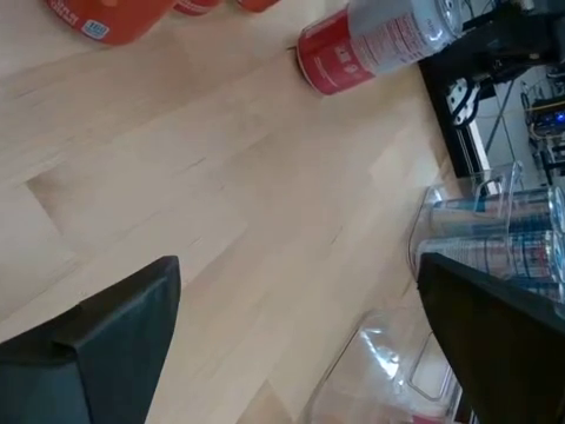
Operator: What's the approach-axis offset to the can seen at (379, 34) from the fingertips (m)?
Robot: Approximately 0.225 meters.
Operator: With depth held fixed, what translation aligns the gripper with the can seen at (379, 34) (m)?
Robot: Right 0.080 meters / up 0.080 meters.
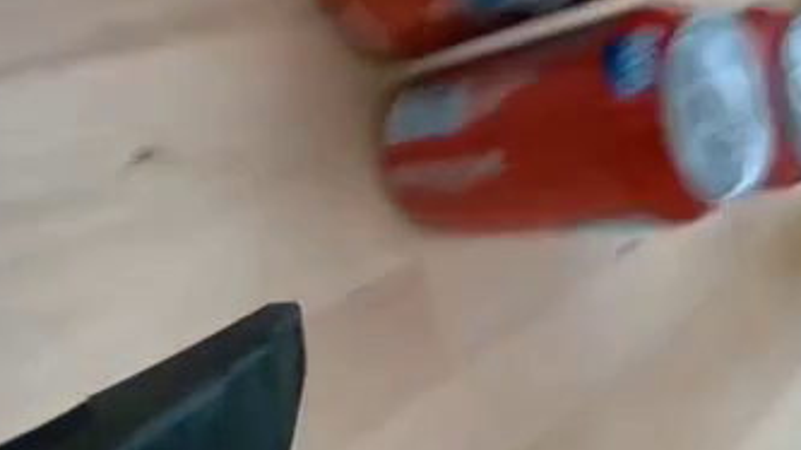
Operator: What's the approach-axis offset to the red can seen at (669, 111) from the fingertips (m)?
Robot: Approximately 0.100 meters.
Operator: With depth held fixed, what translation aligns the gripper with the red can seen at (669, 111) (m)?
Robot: Right 0.034 meters / up 0.009 meters.
